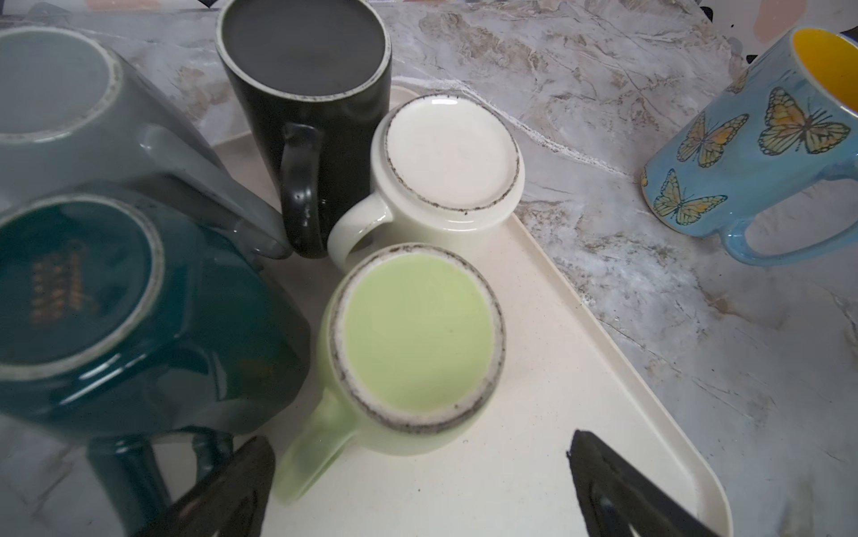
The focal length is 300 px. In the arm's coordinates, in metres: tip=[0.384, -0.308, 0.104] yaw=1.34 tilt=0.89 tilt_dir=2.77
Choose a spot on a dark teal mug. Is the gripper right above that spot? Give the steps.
Dark teal mug: pixel (150, 340)
Spot straight below the gripper: (424, 450)
Gap right in the image ≈ -0.074 m
Gap up in the image ≈ 0.026 m
Image right, in the arm's axes = (cos(yaw), sin(yaw)) = (cos(1.34), sin(1.34)) = (0.229, 0.973)
Image up, in the arm's axes = (-sin(yaw), cos(yaw)) = (-0.973, 0.229)
Move = gap right * image right + gap up * image up = -0.074 * (0.229, 0.973) + 0.026 * (-0.973, 0.229) = (-0.042, -0.066) m
New position = tip + move = (0.384, -0.308) + (-0.042, -0.066) = (0.342, -0.374) m
Length of the move = sqrt((-0.042)^2 + (-0.066)^2) = 0.078 m
Lined up (within 0.02 m)? 0.078 >= 0.02, so no
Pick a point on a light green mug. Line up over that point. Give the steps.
Light green mug: pixel (412, 336)
Spot straight below the gripper: (424, 450)
Gap right in the image ≈ -0.006 m
Gap up in the image ≈ 0.030 m
Image right, in the arm's axes = (cos(yaw), sin(yaw)) = (cos(1.34), sin(1.34)) = (0.229, 0.973)
Image up, in the arm's axes = (-sin(yaw), cos(yaw)) = (-0.973, 0.229)
Move = gap right * image right + gap up * image up = -0.006 * (0.229, 0.973) + 0.030 * (-0.973, 0.229) = (-0.031, 0.001) m
New position = tip + move = (0.384, -0.308) + (-0.031, 0.001) = (0.353, -0.307) m
Length of the move = sqrt((-0.031)^2 + 0.001^2) = 0.031 m
Lined up before moving (within 0.02 m)? 0.031 >= 0.02, so no
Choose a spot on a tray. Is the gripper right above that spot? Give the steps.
Tray: pixel (493, 485)
Spot straight below the gripper: (424, 450)
Gap right in the image ≈ 0.055 m
Gap up in the image ≈ -0.025 m
Image right, in the arm's axes = (cos(yaw), sin(yaw)) = (cos(1.34), sin(1.34)) = (0.229, 0.973)
Image up, in the arm's axes = (-sin(yaw), cos(yaw)) = (-0.973, 0.229)
Move = gap right * image right + gap up * image up = 0.055 * (0.229, 0.973) + (-0.025) * (-0.973, 0.229) = (0.037, 0.048) m
New position = tip + move = (0.384, -0.308) + (0.037, 0.048) = (0.421, -0.260) m
Length of the move = sqrt(0.037^2 + 0.048^2) = 0.061 m
Lined up (within 0.02 m)? 0.061 >= 0.02, so no
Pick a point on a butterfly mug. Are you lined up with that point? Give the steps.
Butterfly mug: pixel (773, 138)
Spot straight below the gripper: (424, 450)
Gap right in the image ≈ 0.222 m
Gap up in the image ≈ 0.157 m
Image right, in the arm's axes = (cos(yaw), sin(yaw)) = (cos(1.34), sin(1.34)) = (0.229, 0.973)
Image up, in the arm's axes = (-sin(yaw), cos(yaw)) = (-0.973, 0.229)
Move = gap right * image right + gap up * image up = 0.222 * (0.229, 0.973) + 0.157 * (-0.973, 0.229) = (-0.102, 0.252) m
New position = tip + move = (0.384, -0.308) + (-0.102, 0.252) = (0.282, -0.056) m
Length of the move = sqrt((-0.102)^2 + 0.252^2) = 0.272 m
Lined up (within 0.02 m)? 0.272 >= 0.02, so no
